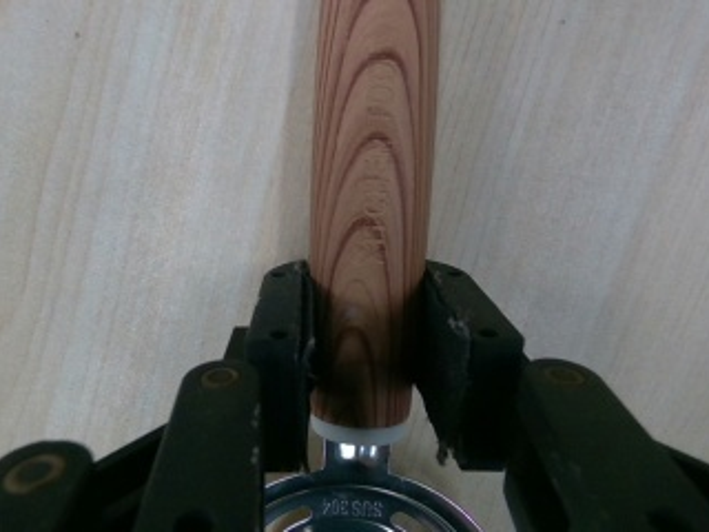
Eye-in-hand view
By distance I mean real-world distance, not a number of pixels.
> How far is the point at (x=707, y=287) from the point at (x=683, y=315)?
about 9 mm
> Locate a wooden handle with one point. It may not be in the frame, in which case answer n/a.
(x=373, y=189)
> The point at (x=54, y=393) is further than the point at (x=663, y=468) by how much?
about 58 mm
